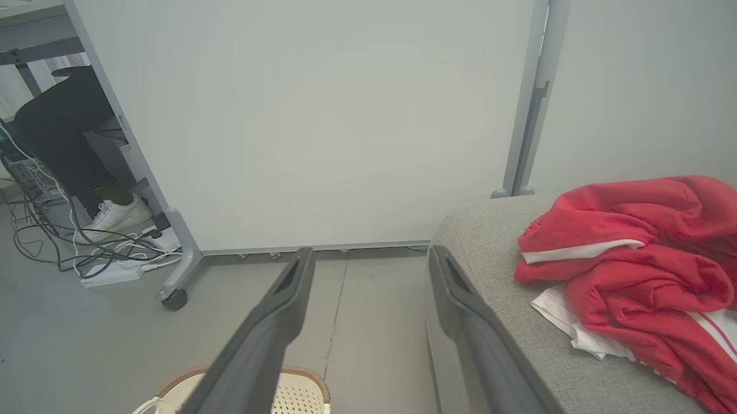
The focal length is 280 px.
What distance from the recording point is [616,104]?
25.94 inches

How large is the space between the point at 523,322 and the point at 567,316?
0.041 m

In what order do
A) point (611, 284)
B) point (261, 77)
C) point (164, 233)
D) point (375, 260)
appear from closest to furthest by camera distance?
1. point (611, 284)
2. point (261, 77)
3. point (375, 260)
4. point (164, 233)

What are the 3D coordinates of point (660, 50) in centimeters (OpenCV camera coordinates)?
(64.5, -39.9, 58.4)

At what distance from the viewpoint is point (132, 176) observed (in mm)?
1283

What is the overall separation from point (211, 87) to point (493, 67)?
0.650 metres

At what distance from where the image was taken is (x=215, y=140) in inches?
28.55

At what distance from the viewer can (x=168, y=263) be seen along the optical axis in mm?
1029

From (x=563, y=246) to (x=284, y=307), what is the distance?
282 millimetres

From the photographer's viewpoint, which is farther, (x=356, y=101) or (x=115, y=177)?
(x=115, y=177)

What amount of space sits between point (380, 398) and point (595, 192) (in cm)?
52.9

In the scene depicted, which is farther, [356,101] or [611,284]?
[356,101]

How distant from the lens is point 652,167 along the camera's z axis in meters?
0.740

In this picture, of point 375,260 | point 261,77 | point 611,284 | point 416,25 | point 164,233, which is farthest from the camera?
point 164,233

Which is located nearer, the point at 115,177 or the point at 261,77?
the point at 261,77

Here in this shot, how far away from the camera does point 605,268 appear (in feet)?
0.771

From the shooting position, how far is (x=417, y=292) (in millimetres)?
816

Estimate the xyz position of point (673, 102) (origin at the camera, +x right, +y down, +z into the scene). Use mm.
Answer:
(737, -310, 642)

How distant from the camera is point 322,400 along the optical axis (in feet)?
1.445

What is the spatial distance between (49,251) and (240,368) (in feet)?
5.656

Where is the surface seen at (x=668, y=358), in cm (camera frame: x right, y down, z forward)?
(22.5, 9.7, 20.1)

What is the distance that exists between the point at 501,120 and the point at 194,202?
872 millimetres

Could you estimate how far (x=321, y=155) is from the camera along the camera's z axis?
0.745 m
